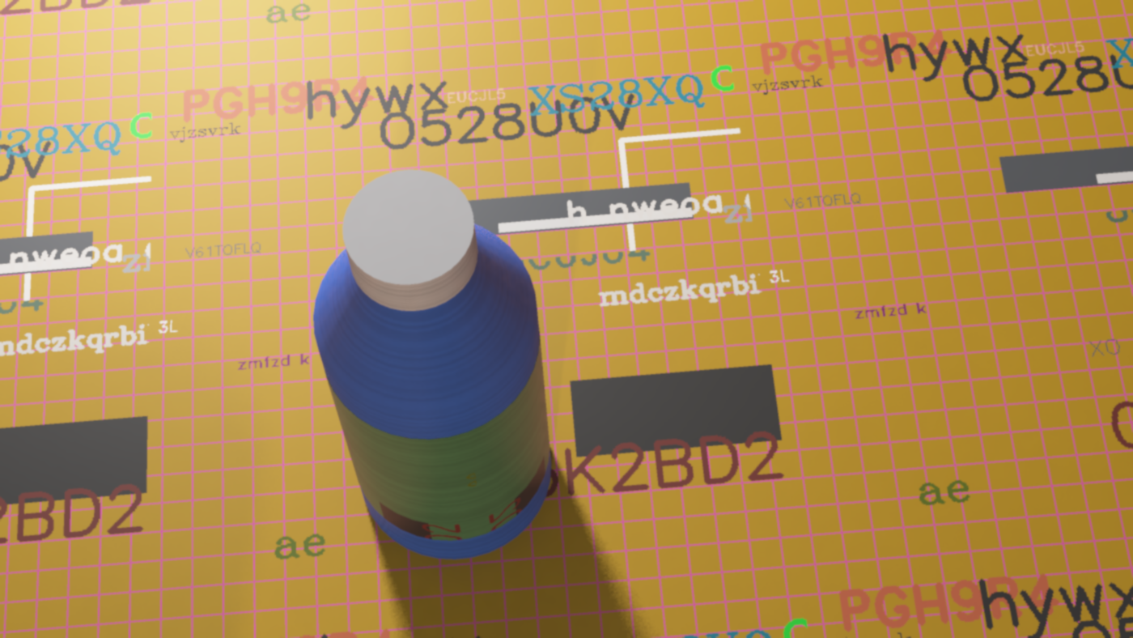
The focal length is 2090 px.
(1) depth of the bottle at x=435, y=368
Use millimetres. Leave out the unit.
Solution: 494
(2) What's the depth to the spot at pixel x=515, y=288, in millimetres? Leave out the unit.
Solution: 507
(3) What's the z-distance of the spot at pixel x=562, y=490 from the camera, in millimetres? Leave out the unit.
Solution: 599
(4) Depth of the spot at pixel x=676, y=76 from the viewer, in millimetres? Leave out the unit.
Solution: 661
